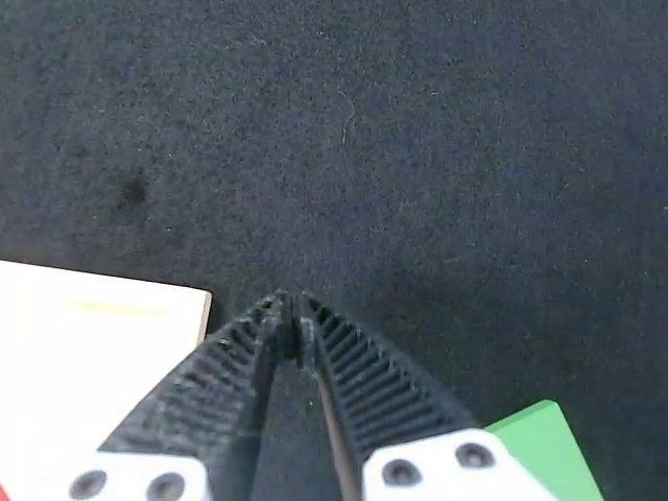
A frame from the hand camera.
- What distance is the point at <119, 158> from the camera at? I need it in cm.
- roughly 17.8 cm
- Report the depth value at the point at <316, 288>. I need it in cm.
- roughly 17.0 cm
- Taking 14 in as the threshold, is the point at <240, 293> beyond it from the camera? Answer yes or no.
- no
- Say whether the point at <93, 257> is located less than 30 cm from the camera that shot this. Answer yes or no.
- yes
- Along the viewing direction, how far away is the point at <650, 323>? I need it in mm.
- roughly 173 mm
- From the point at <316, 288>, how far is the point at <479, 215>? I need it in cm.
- roughly 6.7 cm
